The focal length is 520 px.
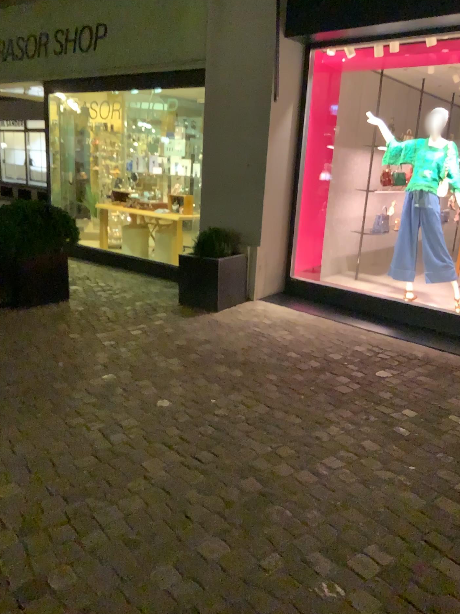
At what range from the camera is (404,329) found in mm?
4775

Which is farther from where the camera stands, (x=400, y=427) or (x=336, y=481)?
(x=400, y=427)

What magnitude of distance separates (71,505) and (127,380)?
1.28 meters

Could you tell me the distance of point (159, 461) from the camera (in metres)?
2.53

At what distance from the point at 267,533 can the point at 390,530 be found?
50 centimetres

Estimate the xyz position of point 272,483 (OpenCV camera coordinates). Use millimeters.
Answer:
(192, 800, 2386)

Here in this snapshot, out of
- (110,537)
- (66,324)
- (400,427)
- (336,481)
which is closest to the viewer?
(110,537)

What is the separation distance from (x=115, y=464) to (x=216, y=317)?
100.0 inches

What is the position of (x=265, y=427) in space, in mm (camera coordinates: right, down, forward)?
(194, 663, 2897)

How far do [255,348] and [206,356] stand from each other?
1.40ft

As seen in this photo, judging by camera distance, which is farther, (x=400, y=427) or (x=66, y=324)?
(x=66, y=324)

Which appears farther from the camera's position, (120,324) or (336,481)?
(120,324)

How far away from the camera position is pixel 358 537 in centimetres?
207

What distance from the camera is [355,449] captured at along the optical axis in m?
2.70

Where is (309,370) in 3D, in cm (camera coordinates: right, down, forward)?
(56, 45, 371)

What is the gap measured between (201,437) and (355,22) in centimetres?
364

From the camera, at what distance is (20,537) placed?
199 cm

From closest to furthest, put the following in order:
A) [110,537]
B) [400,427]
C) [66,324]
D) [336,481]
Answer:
[110,537]
[336,481]
[400,427]
[66,324]

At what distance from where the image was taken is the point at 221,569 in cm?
187

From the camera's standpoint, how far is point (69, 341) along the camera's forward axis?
4.05 meters

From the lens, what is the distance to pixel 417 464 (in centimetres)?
257

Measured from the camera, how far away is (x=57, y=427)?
280 cm

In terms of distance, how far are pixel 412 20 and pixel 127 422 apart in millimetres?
3722
